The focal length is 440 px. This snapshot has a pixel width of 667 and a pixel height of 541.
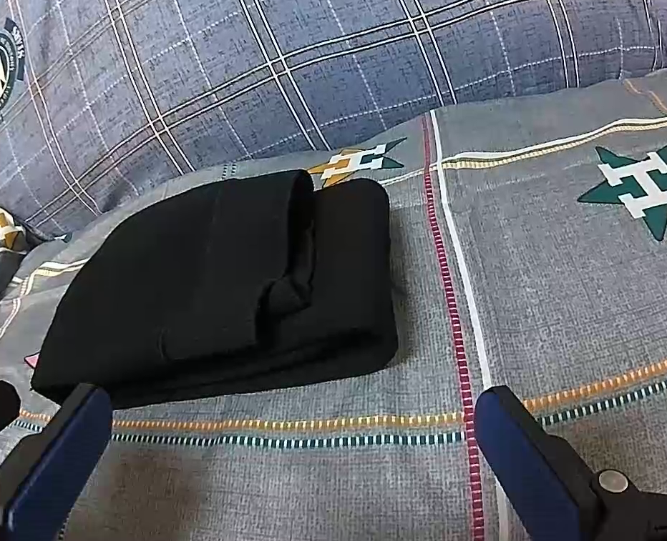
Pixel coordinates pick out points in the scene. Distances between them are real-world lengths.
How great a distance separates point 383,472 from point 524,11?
44.5 centimetres

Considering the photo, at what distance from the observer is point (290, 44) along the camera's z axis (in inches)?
16.17

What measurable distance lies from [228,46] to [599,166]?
1.225 ft

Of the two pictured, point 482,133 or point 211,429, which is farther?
point 482,133

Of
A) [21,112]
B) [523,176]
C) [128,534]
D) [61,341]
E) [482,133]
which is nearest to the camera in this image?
[128,534]

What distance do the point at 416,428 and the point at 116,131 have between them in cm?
46.4

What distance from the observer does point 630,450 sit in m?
0.14

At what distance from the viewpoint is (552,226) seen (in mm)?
242

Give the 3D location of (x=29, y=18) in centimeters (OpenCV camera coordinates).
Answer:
(-38.9, -33.3, 40.1)

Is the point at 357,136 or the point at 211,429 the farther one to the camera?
the point at 357,136

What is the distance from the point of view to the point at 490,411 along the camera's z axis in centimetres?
10.4

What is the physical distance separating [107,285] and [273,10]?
32.9 centimetres

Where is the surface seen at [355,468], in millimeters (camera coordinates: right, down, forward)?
(11, 88, 182)

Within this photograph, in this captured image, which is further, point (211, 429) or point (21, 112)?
point (21, 112)

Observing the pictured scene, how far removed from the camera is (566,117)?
1.091 feet

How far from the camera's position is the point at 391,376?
0.21 m

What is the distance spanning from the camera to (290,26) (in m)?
0.40

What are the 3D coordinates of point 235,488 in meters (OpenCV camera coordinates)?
(-0.044, 0.105, 0.188)

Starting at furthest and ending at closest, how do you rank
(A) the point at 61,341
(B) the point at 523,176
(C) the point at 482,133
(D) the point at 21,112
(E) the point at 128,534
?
(D) the point at 21,112
(C) the point at 482,133
(B) the point at 523,176
(A) the point at 61,341
(E) the point at 128,534

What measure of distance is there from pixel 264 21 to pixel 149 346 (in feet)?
1.18

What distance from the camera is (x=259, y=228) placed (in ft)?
0.76

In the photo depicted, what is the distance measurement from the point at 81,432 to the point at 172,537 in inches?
5.17

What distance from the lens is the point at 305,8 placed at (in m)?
0.39
